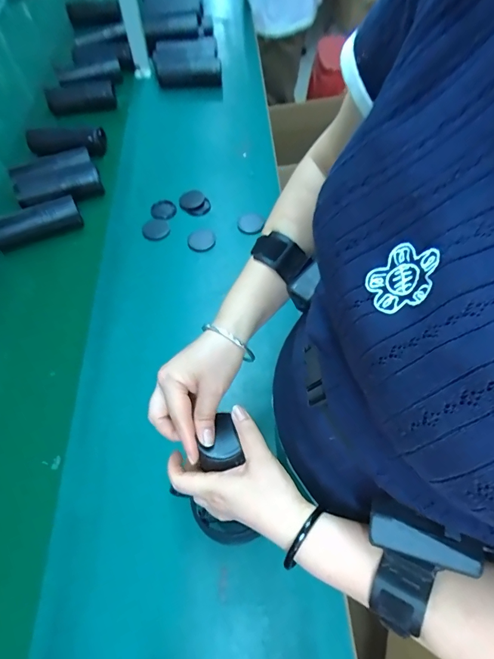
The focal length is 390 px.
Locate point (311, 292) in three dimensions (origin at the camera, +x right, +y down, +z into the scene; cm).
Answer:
(6.0, -3.4, 36.2)

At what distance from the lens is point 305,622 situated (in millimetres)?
422

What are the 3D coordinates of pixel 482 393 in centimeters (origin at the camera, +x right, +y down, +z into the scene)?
(9.1, 2.5, 14.9)

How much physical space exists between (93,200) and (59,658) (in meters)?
0.75

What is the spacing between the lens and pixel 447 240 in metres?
0.18

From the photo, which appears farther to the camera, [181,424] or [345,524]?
[181,424]

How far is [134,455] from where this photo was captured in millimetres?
582

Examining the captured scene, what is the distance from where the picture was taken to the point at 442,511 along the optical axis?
253mm

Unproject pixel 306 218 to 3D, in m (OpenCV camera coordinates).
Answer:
(0.059, -0.110, 0.381)

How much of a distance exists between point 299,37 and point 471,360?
196.5 cm

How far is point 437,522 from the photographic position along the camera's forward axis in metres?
0.26

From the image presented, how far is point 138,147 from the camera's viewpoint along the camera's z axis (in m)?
0.95

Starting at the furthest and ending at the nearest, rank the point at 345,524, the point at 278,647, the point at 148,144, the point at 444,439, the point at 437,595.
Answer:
the point at 148,144 > the point at 278,647 > the point at 345,524 > the point at 437,595 > the point at 444,439

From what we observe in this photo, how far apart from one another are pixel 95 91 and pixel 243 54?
490 mm

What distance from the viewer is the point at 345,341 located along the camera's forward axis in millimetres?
220

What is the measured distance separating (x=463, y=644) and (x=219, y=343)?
27.2cm

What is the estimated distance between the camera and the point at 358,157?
221mm

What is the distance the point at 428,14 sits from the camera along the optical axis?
19.9 centimetres

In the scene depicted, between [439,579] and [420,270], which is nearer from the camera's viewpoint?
[420,270]

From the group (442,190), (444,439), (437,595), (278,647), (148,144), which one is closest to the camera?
(444,439)

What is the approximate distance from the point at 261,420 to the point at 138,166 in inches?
27.59

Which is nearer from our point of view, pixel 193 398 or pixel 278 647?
pixel 193 398

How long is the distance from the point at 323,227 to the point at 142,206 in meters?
0.74
